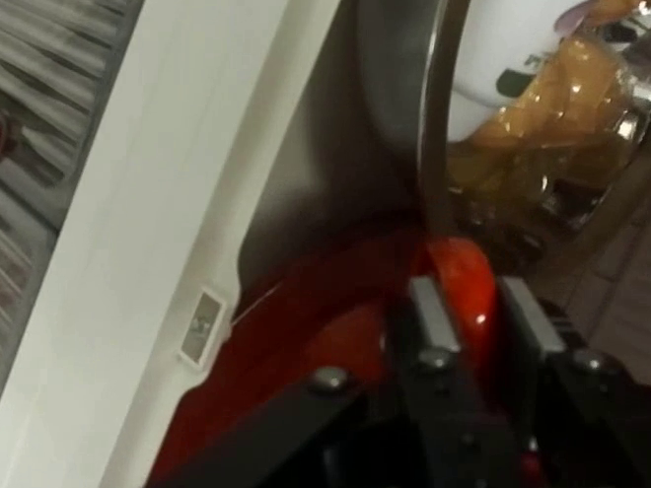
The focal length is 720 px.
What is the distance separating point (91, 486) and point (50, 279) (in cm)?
6.7

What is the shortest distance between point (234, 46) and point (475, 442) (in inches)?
5.25

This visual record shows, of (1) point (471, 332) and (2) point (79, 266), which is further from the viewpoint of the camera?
(2) point (79, 266)

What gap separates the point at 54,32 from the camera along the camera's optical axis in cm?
27.0

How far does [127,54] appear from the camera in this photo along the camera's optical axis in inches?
8.82

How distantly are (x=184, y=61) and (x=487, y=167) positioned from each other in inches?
4.34

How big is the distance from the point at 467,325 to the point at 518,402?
0.063 ft

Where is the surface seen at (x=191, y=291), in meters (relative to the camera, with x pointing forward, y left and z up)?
(0.199, 0.037, -0.013)

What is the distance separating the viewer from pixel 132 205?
0.212m

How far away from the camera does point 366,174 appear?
0.904ft

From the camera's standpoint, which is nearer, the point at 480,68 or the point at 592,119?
the point at 480,68

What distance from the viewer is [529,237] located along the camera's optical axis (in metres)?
0.259

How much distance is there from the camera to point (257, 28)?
0.190 metres

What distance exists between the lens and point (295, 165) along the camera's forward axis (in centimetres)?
25.1

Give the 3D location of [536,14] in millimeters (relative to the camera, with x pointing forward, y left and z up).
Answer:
(184, -54, 59)

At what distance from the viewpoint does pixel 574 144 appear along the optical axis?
10.20 inches

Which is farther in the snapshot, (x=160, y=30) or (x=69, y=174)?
(x=69, y=174)

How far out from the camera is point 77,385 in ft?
0.716

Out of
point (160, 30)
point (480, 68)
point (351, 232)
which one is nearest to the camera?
point (480, 68)

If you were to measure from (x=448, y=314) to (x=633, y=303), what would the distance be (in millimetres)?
301

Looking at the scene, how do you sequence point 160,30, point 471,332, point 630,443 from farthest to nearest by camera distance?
point 160,30, point 471,332, point 630,443

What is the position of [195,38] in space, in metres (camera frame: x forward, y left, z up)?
(0.205, 0.036, 0.058)

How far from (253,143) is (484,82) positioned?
0.211ft
